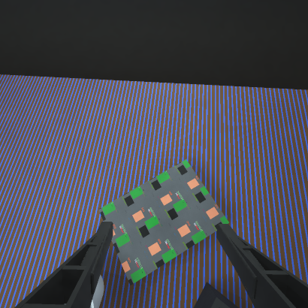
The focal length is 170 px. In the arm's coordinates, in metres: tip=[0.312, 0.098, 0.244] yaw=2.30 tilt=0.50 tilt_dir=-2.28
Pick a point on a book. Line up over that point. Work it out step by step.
Book: at (161, 220)
Spot straight below the gripper: (162, 217)
Gap right in the image ~ -0.002 m
Gap up in the image ~ -0.005 m
Image right, in the arm's axes = (cos(yaw), sin(yaw)) = (cos(2.30), sin(2.30)) = (-0.666, 0.746)
Image up, in the arm's axes = (-sin(yaw), cos(yaw)) = (-0.746, -0.666)
Move = gap right * image right + gap up * image up = -0.002 * (-0.666, 0.746) + (-0.005) * (-0.746, -0.666) = (0.005, 0.002) m
New position = tip + move = (0.312, 0.098) + (0.005, 0.002) = (0.317, 0.100) m
Length of the move = sqrt(0.005**2 + 0.002**2) = 0.005 m
Lined up before moving (within 0.02 m)? 0.005 < 0.02, so yes
